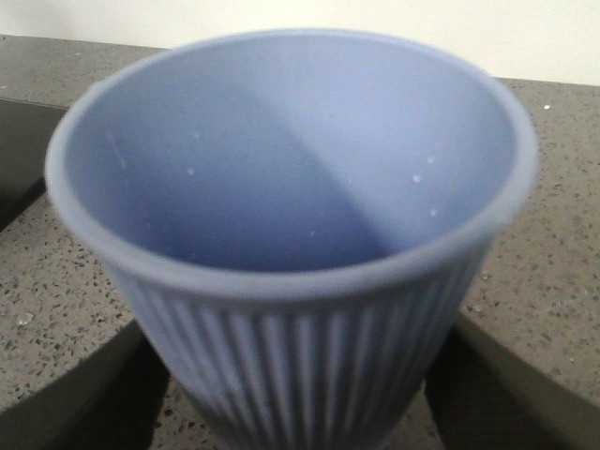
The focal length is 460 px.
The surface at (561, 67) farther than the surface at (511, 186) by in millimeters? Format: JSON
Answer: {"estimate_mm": 214}
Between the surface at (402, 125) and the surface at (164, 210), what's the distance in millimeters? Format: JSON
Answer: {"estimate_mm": 58}
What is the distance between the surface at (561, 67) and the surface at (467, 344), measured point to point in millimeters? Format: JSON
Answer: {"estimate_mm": 253}
